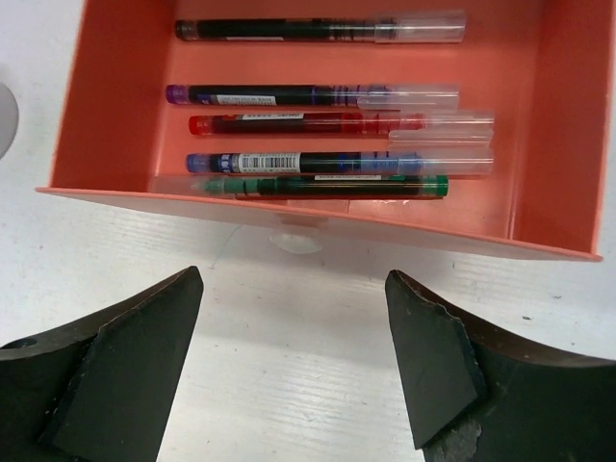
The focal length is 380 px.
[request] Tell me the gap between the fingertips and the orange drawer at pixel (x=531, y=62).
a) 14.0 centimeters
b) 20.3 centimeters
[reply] a
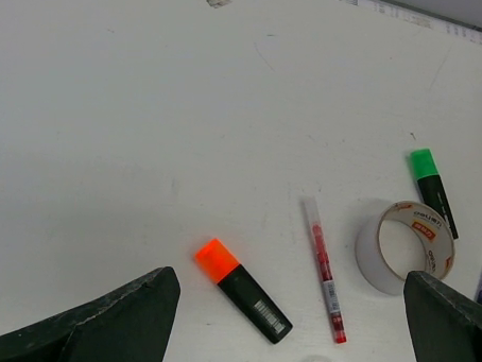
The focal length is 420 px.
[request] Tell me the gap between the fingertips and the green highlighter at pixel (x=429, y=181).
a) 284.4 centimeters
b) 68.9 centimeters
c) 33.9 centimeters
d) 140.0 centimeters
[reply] c
